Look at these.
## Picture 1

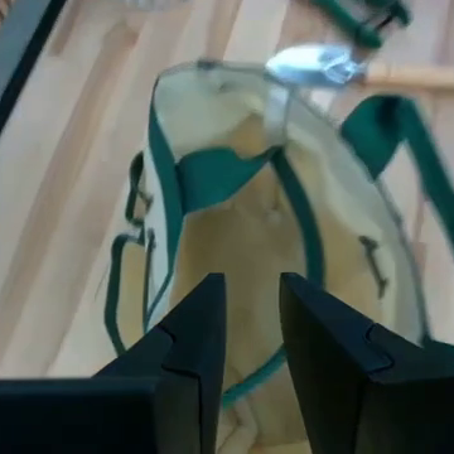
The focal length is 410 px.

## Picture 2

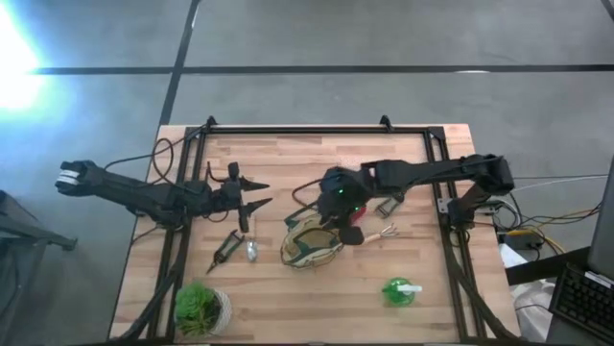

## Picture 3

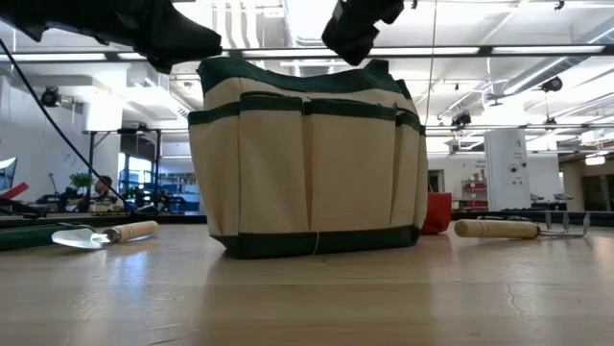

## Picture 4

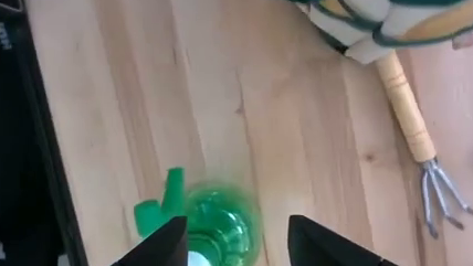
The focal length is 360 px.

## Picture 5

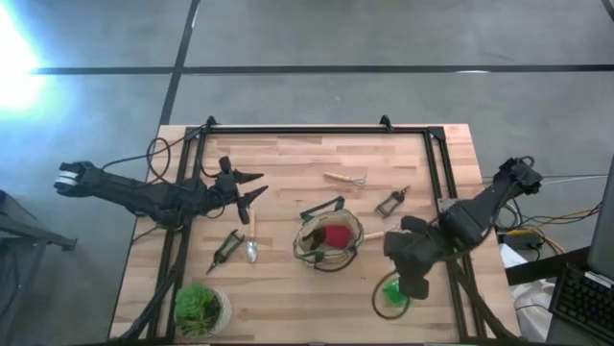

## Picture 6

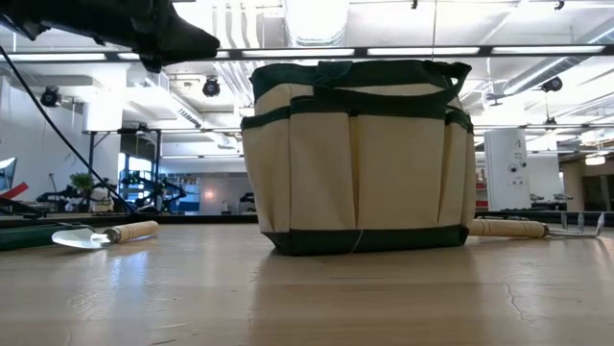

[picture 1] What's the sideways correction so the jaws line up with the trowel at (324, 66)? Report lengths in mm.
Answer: 76 mm to the right.
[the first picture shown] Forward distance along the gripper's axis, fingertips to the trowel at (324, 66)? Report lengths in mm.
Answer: 275 mm.
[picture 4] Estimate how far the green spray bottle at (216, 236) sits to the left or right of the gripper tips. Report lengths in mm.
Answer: 8 mm to the left.
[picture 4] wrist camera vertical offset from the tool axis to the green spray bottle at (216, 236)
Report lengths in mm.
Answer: 72 mm down.
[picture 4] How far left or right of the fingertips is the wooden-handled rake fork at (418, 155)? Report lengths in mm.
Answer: 163 mm to the right.
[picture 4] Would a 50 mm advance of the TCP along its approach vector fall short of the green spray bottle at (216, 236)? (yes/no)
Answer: Yes.
